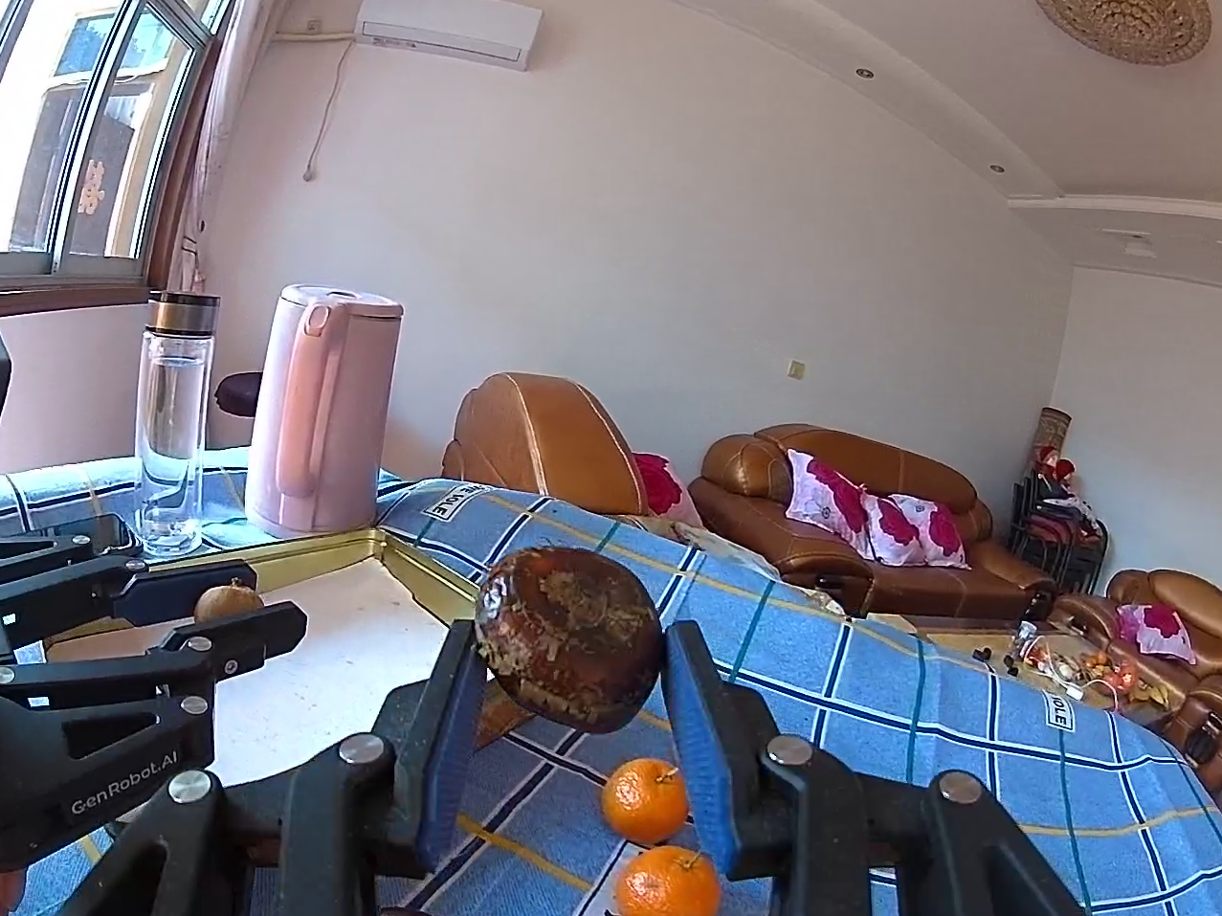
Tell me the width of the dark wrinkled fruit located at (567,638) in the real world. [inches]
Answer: 1.5 in
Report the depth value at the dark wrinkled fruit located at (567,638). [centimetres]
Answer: 10.6 cm
